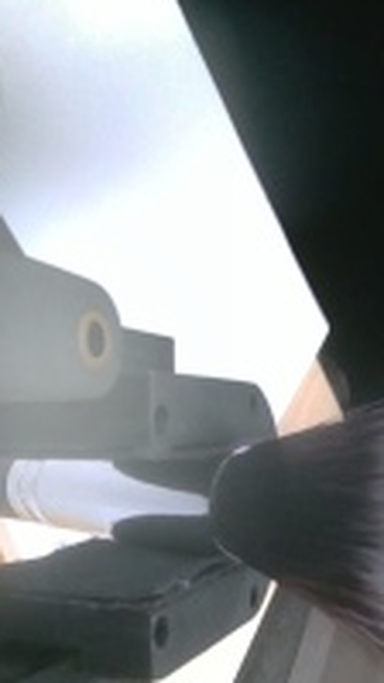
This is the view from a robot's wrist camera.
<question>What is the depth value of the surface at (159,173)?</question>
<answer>49.0 centimeters</answer>
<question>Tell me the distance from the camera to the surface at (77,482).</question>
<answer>9.9 centimeters</answer>
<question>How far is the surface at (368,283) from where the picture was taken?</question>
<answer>134.2 centimeters</answer>
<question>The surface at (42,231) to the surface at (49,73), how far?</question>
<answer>9.2 centimeters</answer>
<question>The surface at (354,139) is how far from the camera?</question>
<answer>120.3 centimeters</answer>
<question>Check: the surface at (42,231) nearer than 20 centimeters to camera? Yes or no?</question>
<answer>No</answer>
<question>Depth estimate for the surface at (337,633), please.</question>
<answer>182.2 centimeters</answer>
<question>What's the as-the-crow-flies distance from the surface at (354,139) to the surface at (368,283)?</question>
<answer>26.2 centimeters</answer>
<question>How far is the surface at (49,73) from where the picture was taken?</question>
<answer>42.9 centimeters</answer>
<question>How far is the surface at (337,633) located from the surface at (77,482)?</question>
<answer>191.2 centimeters</answer>
